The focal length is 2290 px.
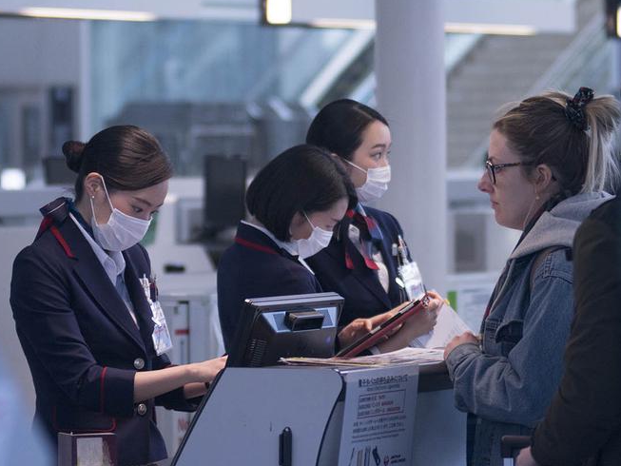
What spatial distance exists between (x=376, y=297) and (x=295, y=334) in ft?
5.28

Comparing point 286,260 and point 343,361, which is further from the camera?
point 286,260

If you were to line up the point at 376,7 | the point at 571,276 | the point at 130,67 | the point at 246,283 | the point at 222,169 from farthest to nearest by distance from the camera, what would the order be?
the point at 130,67, the point at 222,169, the point at 376,7, the point at 246,283, the point at 571,276

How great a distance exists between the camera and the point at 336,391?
4.48 metres

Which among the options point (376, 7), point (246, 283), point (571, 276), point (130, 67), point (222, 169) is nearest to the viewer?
point (571, 276)

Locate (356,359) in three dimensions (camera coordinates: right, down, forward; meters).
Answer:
(0.10, 0.27, 4.90)

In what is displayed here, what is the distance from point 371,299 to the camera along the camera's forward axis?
21.5ft

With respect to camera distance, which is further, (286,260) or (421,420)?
(286,260)

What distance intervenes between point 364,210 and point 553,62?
21.2 meters

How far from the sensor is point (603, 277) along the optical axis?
3651mm

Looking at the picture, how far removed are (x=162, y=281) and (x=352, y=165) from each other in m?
3.61

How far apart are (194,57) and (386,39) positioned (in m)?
20.2

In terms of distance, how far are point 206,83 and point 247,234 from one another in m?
24.6

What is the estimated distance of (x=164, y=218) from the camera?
13714mm

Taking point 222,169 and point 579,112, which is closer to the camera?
point 579,112

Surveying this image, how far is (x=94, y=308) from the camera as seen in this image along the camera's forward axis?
528 centimetres

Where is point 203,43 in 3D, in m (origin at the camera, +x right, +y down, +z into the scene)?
(-1.40, -2.50, 30.21)

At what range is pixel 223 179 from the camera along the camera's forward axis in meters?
13.6

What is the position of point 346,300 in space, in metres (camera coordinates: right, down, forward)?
(0.10, 0.19, 6.49)

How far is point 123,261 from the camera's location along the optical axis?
5607mm

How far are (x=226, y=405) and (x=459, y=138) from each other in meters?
24.3

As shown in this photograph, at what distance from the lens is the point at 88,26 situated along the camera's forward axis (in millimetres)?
28316

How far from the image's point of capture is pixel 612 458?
12.7 feet
